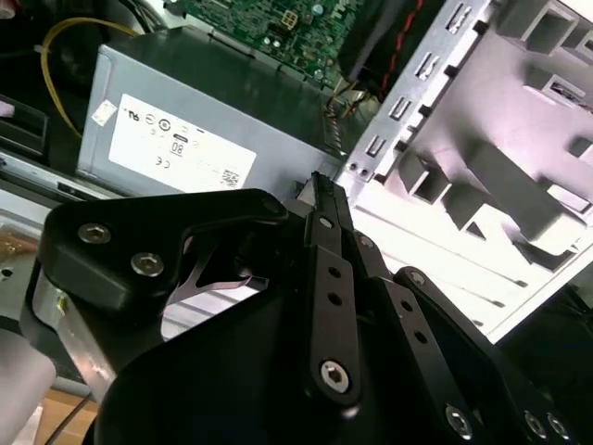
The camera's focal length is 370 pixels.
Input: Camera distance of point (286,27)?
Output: 30.1 centimeters.
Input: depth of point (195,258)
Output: 10.1 centimeters.
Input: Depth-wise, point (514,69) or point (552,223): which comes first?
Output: Point (552,223).
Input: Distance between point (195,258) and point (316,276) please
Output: 3.4 centimeters.
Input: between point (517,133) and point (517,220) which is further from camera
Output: Point (517,133).
